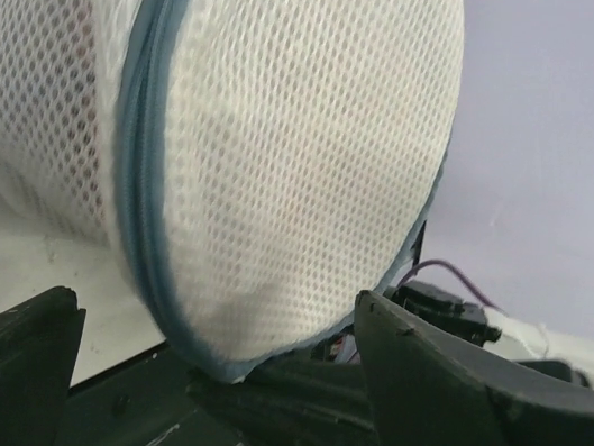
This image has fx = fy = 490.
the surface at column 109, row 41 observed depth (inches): 4
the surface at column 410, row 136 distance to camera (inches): 8
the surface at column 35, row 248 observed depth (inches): 8
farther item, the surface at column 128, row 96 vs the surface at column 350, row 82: surface at column 350, row 82
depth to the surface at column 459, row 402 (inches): 3
